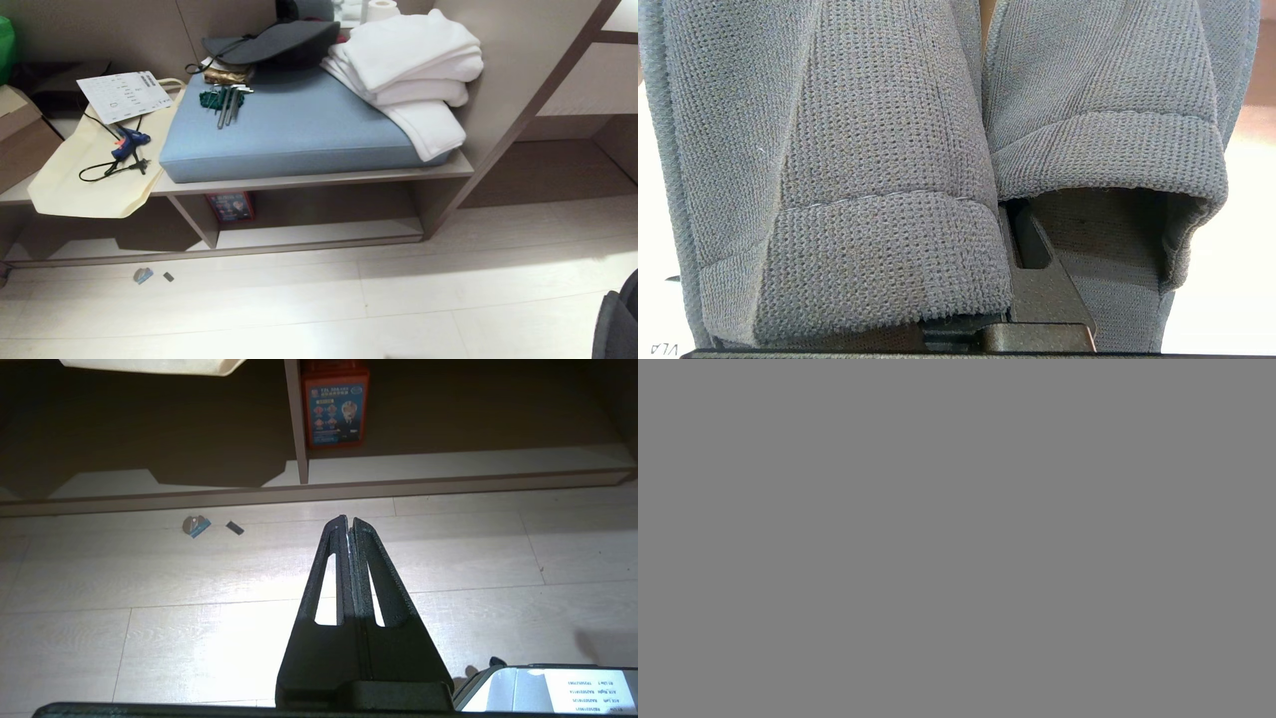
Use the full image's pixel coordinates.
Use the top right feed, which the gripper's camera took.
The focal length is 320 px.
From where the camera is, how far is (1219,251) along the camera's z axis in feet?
2.42

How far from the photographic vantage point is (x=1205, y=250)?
736 mm

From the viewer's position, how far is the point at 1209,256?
0.73 metres

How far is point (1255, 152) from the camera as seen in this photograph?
864 millimetres

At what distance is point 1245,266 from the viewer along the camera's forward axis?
0.73m

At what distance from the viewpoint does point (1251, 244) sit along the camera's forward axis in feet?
2.47

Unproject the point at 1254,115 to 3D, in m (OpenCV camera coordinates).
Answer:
(0.854, -0.180, 0.916)

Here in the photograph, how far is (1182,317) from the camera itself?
26.20 inches

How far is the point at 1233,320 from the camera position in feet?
2.21

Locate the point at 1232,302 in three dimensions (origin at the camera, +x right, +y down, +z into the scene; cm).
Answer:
(59.7, 27.0, 68.9)
